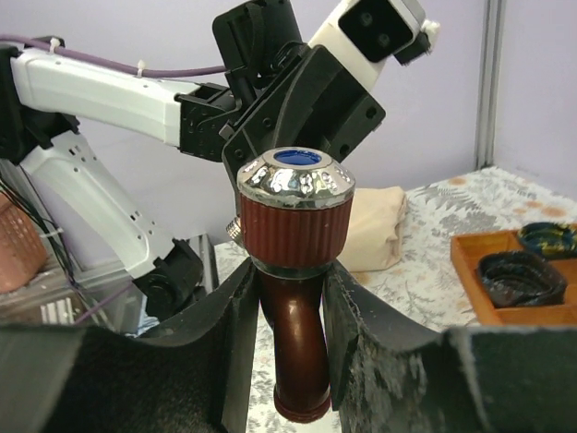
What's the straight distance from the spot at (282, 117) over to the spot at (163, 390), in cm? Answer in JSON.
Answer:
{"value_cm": 19.4}
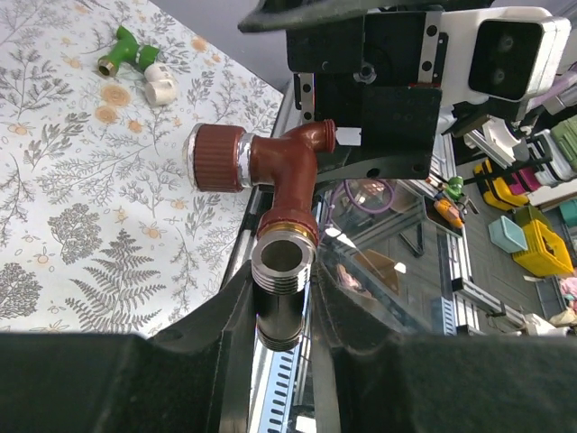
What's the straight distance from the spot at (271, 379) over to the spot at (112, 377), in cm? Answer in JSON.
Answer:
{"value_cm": 46.3}
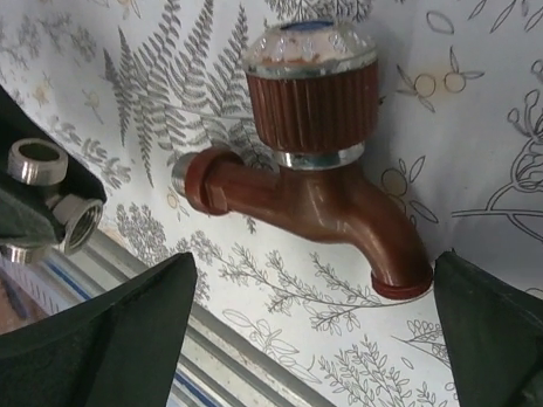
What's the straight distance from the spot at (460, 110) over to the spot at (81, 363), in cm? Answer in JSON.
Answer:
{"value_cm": 11.1}
